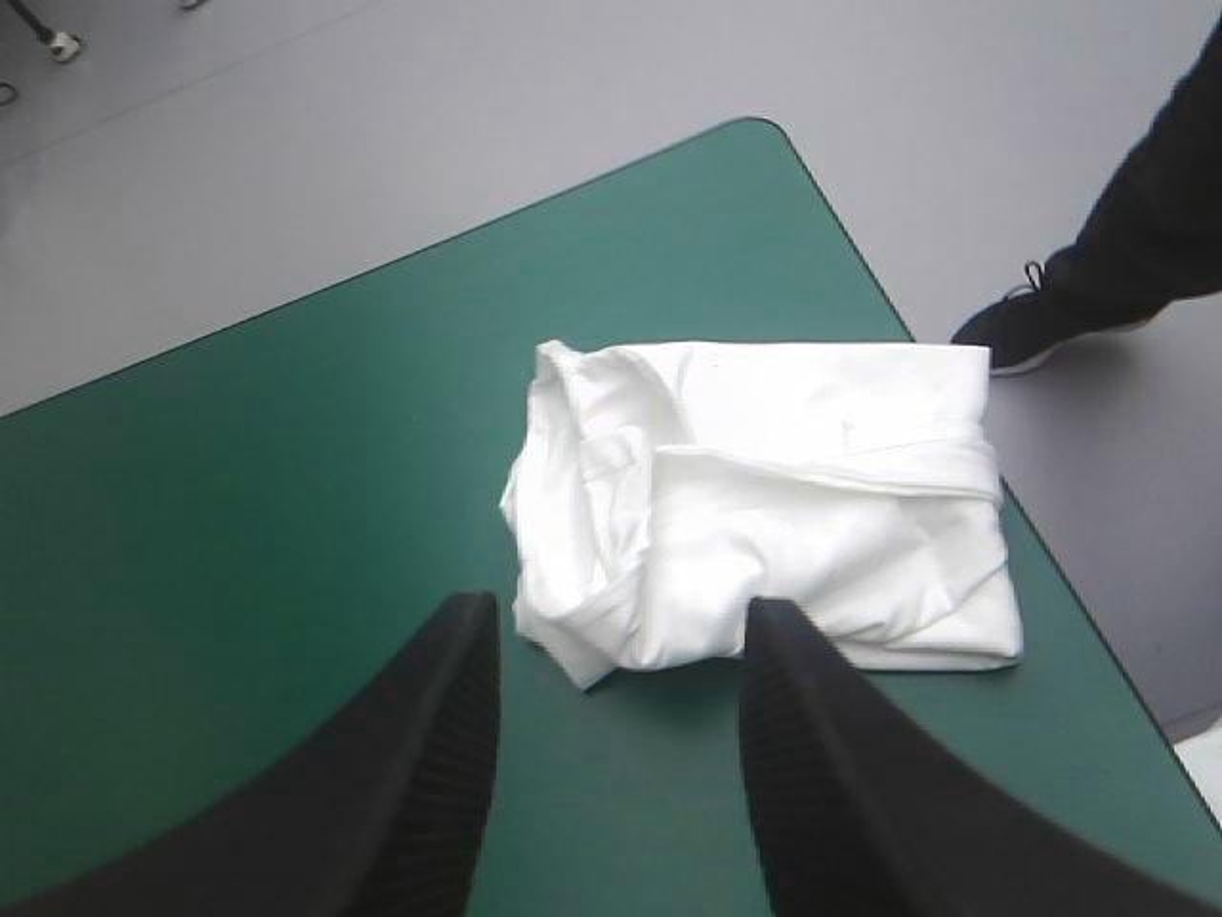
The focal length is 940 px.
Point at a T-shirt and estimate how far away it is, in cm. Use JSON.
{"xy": [766, 509], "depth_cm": 47.7}
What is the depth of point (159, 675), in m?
0.561
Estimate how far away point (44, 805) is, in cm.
53.5
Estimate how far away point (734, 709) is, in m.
0.475
